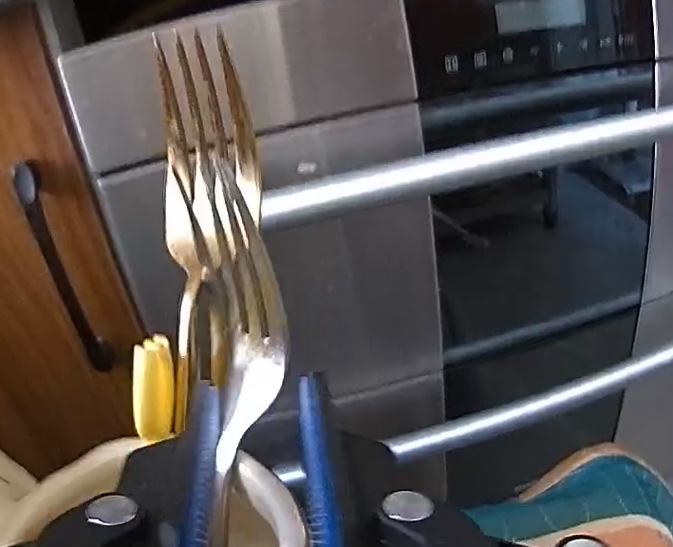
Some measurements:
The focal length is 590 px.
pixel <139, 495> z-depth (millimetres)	83
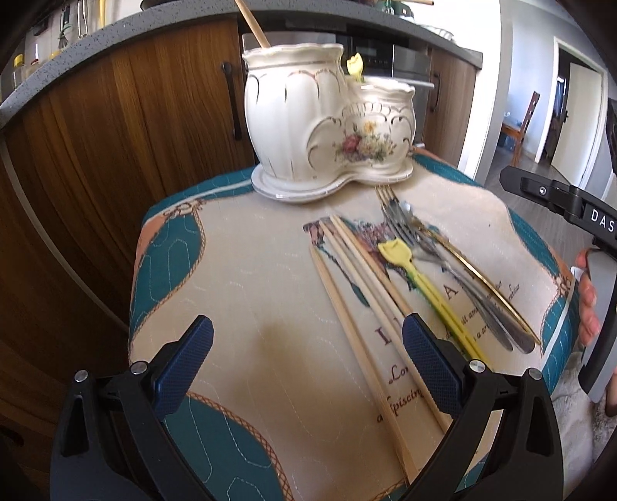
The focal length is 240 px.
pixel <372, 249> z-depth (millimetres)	190
